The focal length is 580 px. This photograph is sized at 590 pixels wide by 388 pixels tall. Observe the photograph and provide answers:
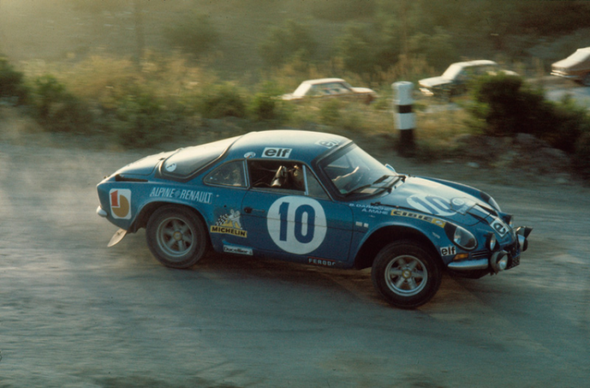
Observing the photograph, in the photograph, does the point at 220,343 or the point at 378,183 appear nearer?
the point at 220,343

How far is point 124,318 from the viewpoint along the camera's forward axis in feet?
17.3

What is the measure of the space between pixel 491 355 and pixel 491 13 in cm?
3694

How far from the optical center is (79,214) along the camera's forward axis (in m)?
7.90

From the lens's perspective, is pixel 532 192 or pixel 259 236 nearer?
pixel 259 236

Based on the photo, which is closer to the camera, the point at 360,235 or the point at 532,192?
the point at 360,235

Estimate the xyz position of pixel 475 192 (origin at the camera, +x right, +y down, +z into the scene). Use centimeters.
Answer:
(204, -2, 658)

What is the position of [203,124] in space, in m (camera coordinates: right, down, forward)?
(-1.80, -1.36, 11.48)

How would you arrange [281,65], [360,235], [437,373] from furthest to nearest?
[281,65]
[360,235]
[437,373]

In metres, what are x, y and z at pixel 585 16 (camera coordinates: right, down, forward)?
(18.05, -11.03, 36.22)

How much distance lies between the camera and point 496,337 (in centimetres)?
509

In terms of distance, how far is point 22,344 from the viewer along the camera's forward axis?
4.79 meters

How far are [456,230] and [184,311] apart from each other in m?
2.63

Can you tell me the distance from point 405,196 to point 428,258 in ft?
2.45

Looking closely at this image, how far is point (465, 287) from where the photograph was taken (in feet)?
19.9

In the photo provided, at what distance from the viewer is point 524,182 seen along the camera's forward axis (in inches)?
378

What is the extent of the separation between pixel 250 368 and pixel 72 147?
7554mm

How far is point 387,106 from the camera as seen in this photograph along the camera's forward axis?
518 inches

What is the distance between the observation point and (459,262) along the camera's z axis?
5285 mm

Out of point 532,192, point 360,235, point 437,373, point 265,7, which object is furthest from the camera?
point 265,7

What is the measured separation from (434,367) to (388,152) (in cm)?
623

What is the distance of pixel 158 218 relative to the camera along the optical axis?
6.24 m

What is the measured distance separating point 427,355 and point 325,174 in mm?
1964
